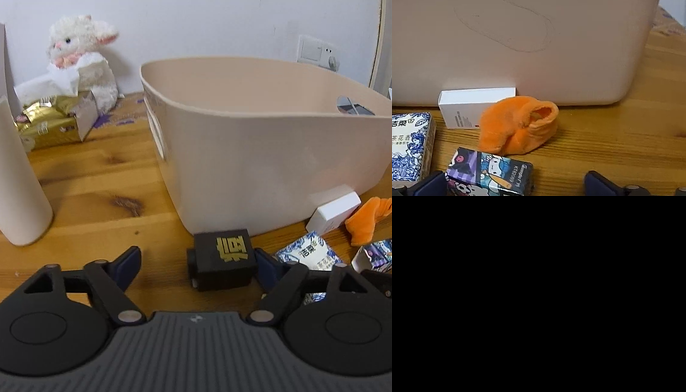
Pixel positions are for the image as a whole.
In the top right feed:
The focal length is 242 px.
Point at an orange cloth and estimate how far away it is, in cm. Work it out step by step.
Position in the image: (520, 127)
Edge pixels: (480, 124), (557, 128)
Size in the image = √((557 - 480)² + (128 - 124)²) = 77 px
Physical size ≈ 5.1 cm
Depth = focal length · physical size / size in the image = 242 · 5.1 / 77 = 16.0 cm
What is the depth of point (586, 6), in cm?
12.9
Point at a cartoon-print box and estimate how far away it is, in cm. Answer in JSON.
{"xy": [491, 178], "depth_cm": 12.6}
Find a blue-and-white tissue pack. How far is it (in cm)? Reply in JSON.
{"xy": [397, 146], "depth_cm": 14.8}
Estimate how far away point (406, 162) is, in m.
0.140
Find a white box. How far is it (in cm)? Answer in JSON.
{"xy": [475, 107], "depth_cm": 17.0}
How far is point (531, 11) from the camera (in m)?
0.132
